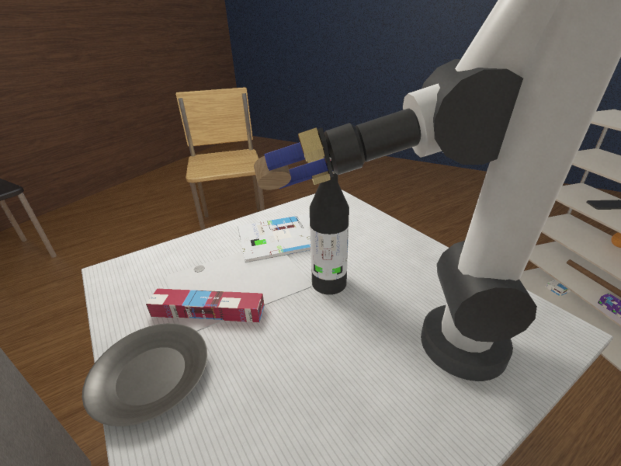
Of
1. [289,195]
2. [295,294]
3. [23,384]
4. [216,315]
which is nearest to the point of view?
[216,315]

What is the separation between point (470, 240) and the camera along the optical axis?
1.517 feet

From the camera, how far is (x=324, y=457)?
0.44m

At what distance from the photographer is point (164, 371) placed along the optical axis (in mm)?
550

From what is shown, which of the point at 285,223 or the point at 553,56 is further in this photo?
the point at 285,223

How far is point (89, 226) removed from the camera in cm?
237.9

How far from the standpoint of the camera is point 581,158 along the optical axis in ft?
4.57

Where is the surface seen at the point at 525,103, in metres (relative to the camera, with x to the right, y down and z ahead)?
(0.226, -0.136, 0.351)

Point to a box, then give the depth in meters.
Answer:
(206, 304), 0.635 meters

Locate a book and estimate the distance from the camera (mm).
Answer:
(275, 238), 866 mm

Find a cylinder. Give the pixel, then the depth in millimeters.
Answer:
(272,175), 424 millimeters

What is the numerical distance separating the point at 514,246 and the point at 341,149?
0.25 meters

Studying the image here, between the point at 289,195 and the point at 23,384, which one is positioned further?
the point at 289,195

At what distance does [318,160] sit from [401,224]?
531 mm

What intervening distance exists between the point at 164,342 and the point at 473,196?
2.57 m

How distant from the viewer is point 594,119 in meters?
1.28

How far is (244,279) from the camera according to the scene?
744 millimetres

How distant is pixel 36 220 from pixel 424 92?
2.31 metres

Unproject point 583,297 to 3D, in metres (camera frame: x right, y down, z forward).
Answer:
(1.143, 0.272, 1.399)

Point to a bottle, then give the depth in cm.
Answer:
(329, 238), 62.3 cm

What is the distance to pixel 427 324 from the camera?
1.899ft
